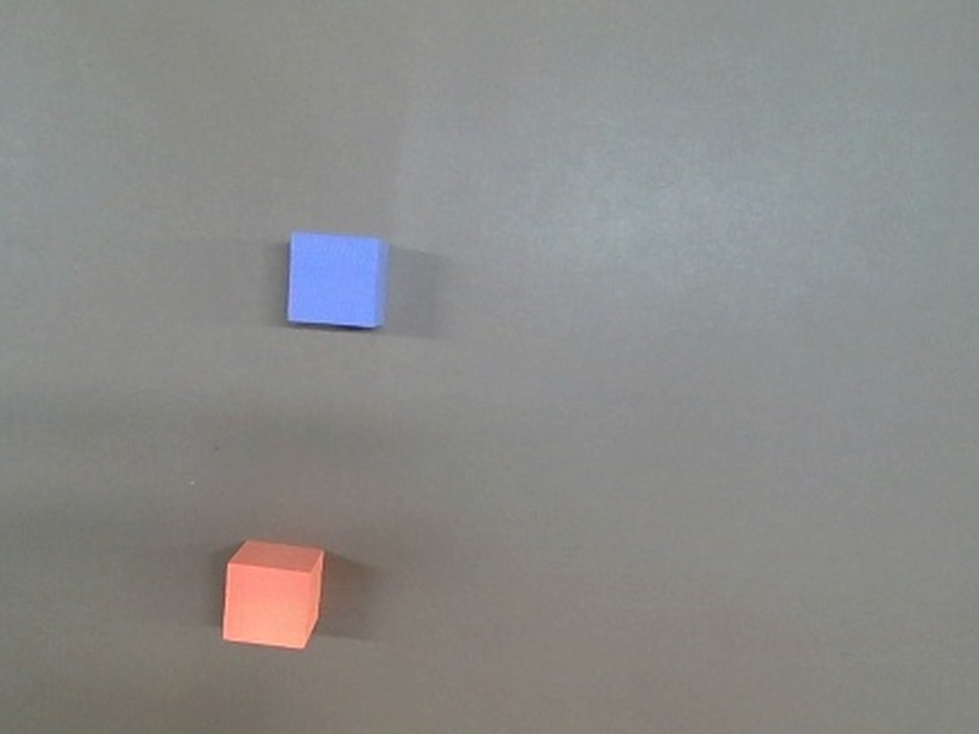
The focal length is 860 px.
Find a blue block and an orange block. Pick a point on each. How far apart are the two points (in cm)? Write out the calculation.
Blue block: at (334, 268), depth ~ 58.3 cm
Orange block: at (270, 578), depth ~ 62.9 cm
Difference across the image ~ 22.4 cm
Depth difference = 62.9 - 58.3 = 4.6 cm
Total distance = sqrt(difference across the image**2 + depth difference**2) = sqrt(22.4**2 + 4.6**2) = 22.9 cm
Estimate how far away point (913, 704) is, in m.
0.694
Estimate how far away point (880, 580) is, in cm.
67.5
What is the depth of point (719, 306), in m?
0.637
